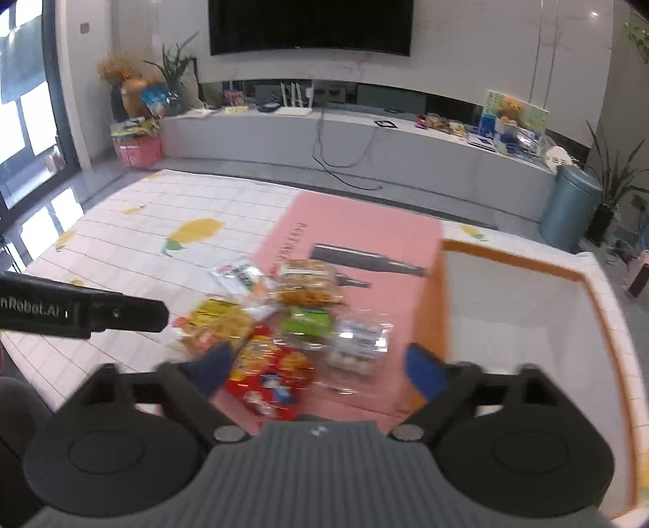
1. From where the camera stands, is the spot at <377, 335> or the spot at <482, 46> closer?
The spot at <377, 335>
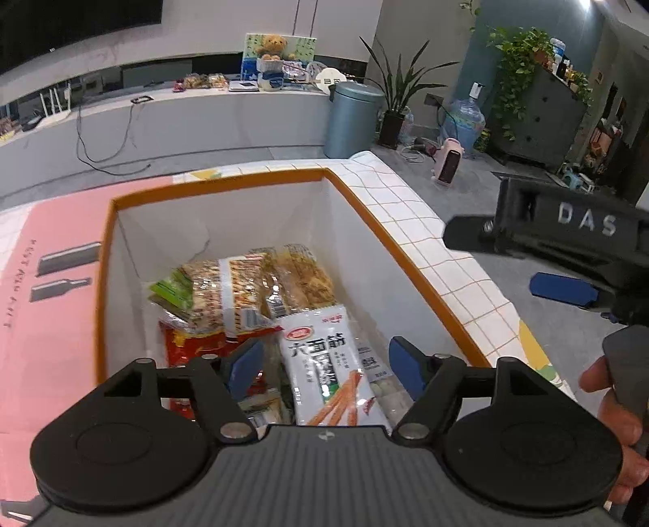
2. From where the camera stands, is the spot at <260, 395> or the spot at <518, 419> closer?
The spot at <518, 419>
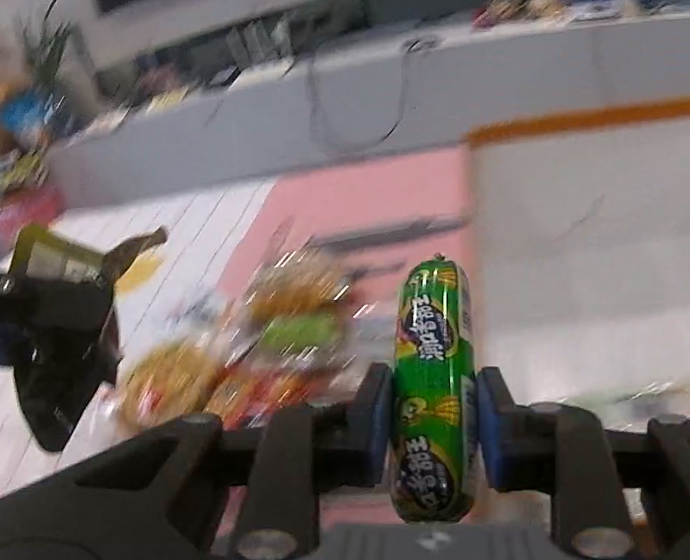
3. From where the camera stands, is the spot at <594, 41> or the spot at <417, 161> closer?
The spot at <417, 161>
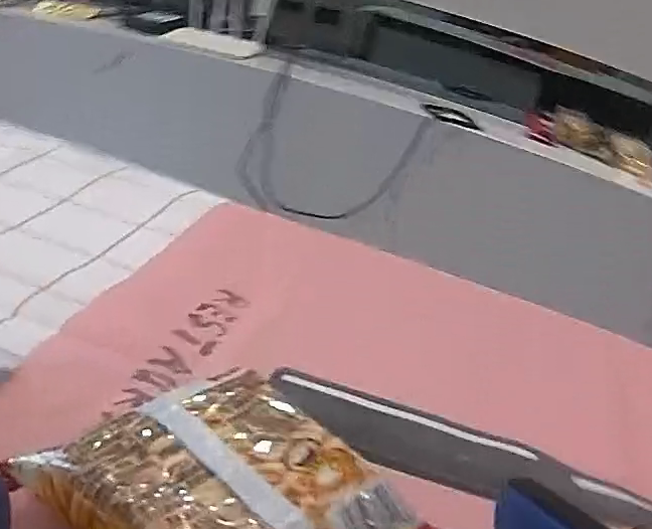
4. From where the camera stands, is the spot at <274, 231> or the spot at <178, 67> closer?
The spot at <274, 231>
